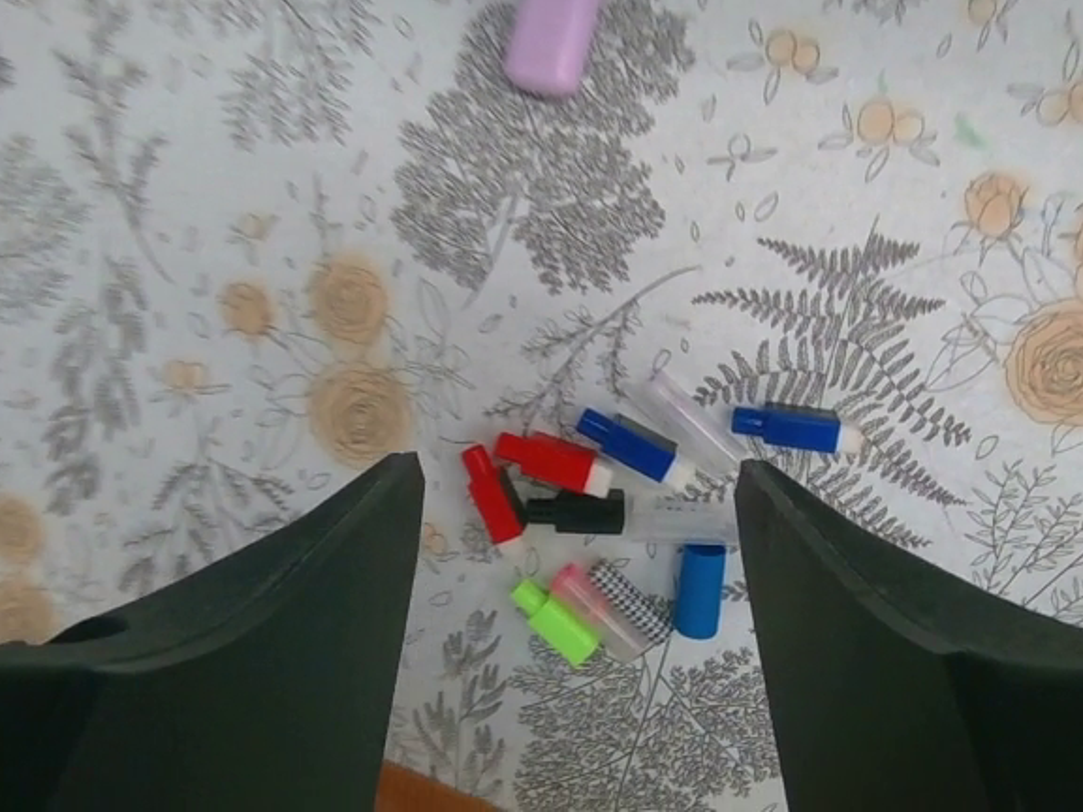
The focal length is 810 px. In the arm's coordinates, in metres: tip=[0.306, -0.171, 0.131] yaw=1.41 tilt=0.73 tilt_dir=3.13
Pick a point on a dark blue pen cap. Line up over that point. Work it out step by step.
Dark blue pen cap: pixel (698, 609)
Going straight down, the gripper lands at: (636, 369)
Gap right in the image ≈ 0.023 m
Gap up in the image ≈ -0.079 m
Image right, in the arm's axes = (cos(yaw), sin(yaw)) = (cos(1.41), sin(1.41)) = (0.160, 0.987)
Image up, in the arm's axes = (-sin(yaw), cos(yaw)) = (-0.987, 0.160)
Move = gap right × image right + gap up × image up = 0.023 × (0.160, 0.987) + (-0.079) × (-0.987, 0.160) = (0.082, 0.010) m
Goal = tip + move = (0.306, -0.171) + (0.082, 0.010) = (0.388, -0.161) m
Length of the move = √(0.082² + 0.010²) = 0.083 m
Lined up already (within 0.02 m)? 0.083 ≥ 0.02, so no
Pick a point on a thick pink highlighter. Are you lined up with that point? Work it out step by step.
Thick pink highlighter: pixel (570, 8)
Going straight down, the gripper lands at: (636, 369)
Gap right in the image ≈ -0.019 m
Gap up in the image ≈ 0.110 m
Image right, in the arm's axes = (cos(yaw), sin(yaw)) = (cos(1.41), sin(1.41)) = (0.160, 0.987)
Image up, in the arm's axes = (-sin(yaw), cos(yaw)) = (-0.987, 0.160)
Move = gap right × image right + gap up × image up = -0.019 × (0.160, 0.987) + 0.110 × (-0.987, 0.160) = (-0.112, -0.001) m
Goal = tip + move = (0.306, -0.171) + (-0.112, -0.001) = (0.194, -0.172) m
Length of the move = √((-0.112)² + (-0.001)²) = 0.112 m
Lined up (within 0.02 m)? 0.112 ≥ 0.02, so no
